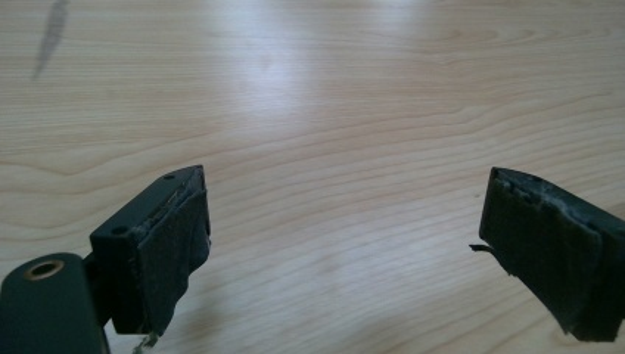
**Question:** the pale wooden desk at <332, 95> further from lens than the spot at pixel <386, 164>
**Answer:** Yes

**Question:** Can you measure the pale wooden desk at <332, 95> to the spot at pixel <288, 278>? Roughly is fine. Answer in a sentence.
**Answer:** The Euclidean distance from the pale wooden desk at <332, 95> to the spot at pixel <288, 278> measures 115 mm.

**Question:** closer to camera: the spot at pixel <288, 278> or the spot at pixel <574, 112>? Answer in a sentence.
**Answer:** Depth-wise, of the spot at pixel <288, 278> and the spot at pixel <574, 112>, the nearer is the spot at pixel <288, 278>.

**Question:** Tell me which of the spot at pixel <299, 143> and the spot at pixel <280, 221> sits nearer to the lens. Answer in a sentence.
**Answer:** Between the spot at pixel <299, 143> and the spot at pixel <280, 221>, the one that comes first in depth is the spot at pixel <280, 221>.

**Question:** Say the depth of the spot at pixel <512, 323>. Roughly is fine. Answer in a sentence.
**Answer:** The estimated depth of the spot at pixel <512, 323> from the camera is 119 mm.

